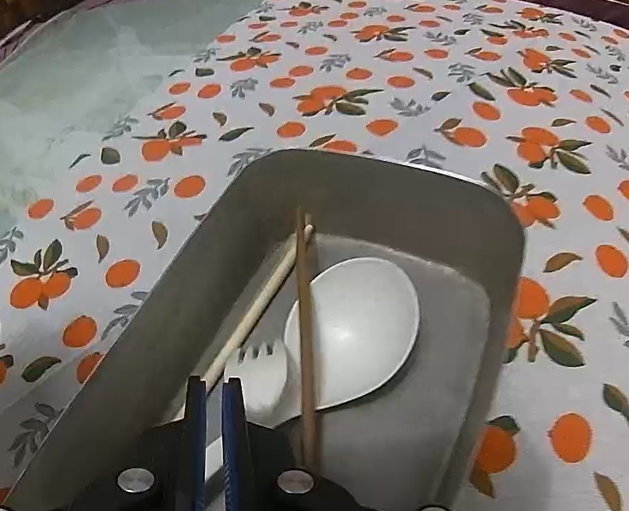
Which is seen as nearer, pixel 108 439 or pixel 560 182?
pixel 108 439

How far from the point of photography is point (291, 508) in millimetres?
72

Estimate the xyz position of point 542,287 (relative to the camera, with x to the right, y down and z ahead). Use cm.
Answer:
(11.4, 1.4, 20.1)

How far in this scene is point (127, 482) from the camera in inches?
2.74

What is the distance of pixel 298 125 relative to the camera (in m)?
0.309

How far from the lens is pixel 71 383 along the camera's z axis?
7.53 inches

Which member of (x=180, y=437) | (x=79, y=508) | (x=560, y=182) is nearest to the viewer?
(x=79, y=508)

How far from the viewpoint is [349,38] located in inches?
15.79

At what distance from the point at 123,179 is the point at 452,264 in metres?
0.227

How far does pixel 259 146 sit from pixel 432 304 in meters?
0.163

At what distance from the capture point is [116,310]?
0.219 meters

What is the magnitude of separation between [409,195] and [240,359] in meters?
0.100

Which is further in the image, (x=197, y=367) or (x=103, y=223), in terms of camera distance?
(x=103, y=223)

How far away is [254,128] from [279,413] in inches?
8.47

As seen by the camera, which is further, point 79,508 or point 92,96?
point 92,96

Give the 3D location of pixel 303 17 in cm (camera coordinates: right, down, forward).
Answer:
(0.0, -26.6, 45.5)

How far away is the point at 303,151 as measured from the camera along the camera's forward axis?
7.76 inches

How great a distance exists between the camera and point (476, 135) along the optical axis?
0.922 feet

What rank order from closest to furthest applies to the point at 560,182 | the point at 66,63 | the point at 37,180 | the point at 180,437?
the point at 180,437 → the point at 560,182 → the point at 37,180 → the point at 66,63

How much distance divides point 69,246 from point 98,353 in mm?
93

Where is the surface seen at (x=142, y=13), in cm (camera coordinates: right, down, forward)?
(-25.1, -39.3, 60.3)

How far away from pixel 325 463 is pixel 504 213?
11.7 centimetres

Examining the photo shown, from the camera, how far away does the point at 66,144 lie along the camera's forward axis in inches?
14.07
